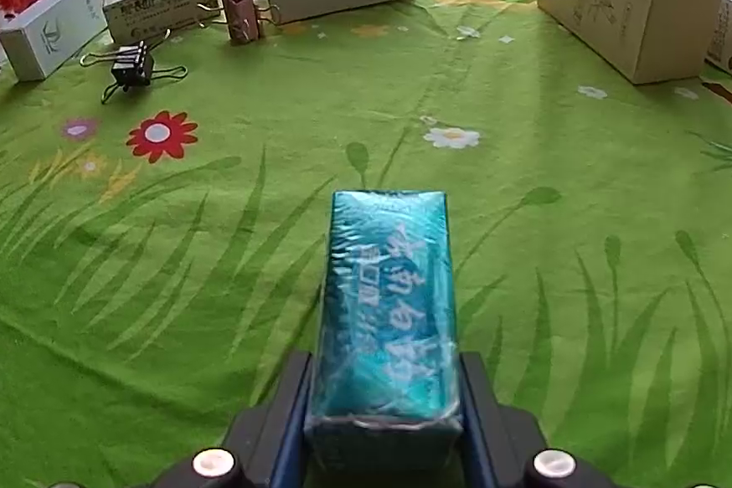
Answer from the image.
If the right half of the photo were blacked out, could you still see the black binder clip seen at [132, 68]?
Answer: yes
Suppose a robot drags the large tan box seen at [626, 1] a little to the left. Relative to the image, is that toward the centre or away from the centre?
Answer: toward the centre
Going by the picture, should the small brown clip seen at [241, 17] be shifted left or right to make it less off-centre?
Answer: right
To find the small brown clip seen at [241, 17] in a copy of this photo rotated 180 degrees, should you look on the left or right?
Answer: right
